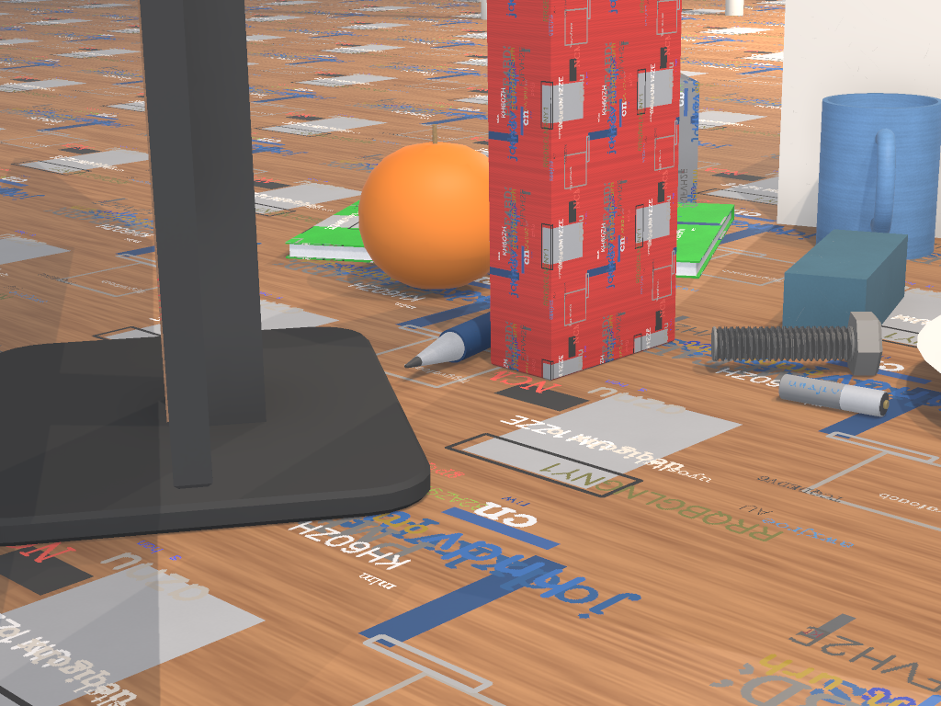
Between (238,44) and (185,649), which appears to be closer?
(185,649)

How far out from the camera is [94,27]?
2.500 metres

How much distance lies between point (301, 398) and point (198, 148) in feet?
0.379

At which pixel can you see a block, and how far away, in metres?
(845,278), 0.745 metres

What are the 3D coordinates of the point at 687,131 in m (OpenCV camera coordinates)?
(0.142, -0.145, 1.068)

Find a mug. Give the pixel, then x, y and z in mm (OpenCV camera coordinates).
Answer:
(880, 166), at (219, -99, 872)

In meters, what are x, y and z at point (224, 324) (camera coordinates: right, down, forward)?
(-0.093, -0.011, 0.616)

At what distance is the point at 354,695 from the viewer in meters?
0.438

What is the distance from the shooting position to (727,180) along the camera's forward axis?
1.167 metres

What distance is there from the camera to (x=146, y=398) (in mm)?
660

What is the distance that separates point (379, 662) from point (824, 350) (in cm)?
32.0

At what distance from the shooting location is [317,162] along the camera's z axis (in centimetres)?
126.9

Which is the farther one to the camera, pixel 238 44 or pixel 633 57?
pixel 633 57

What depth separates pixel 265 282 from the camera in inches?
35.06

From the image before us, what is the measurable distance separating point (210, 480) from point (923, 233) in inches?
26.30

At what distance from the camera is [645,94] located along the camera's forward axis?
2.351ft

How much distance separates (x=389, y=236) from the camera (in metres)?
0.836

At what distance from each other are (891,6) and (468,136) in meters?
0.498

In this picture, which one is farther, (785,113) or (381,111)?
(381,111)
